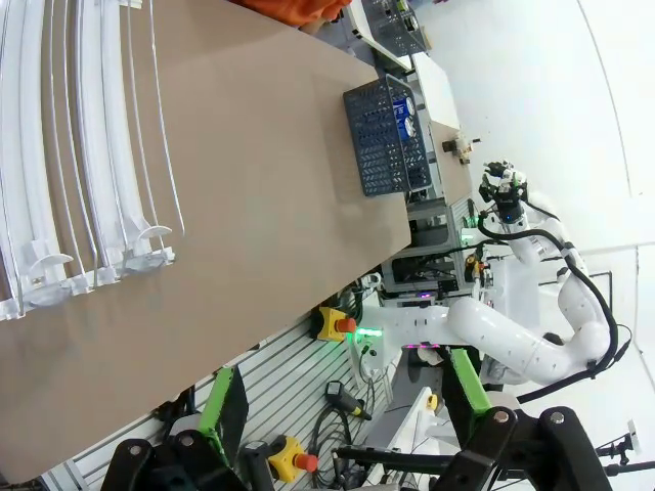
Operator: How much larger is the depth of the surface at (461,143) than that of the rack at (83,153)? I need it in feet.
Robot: The gap is 8.2 feet.
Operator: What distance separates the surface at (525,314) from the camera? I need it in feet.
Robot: Depth: 8.9 feet.
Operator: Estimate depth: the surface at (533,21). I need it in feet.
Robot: 11.8 feet, roughly.
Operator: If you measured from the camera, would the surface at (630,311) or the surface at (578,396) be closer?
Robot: The surface at (578,396) is nearer the lens.
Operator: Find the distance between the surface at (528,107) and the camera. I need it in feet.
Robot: 13.1 feet.
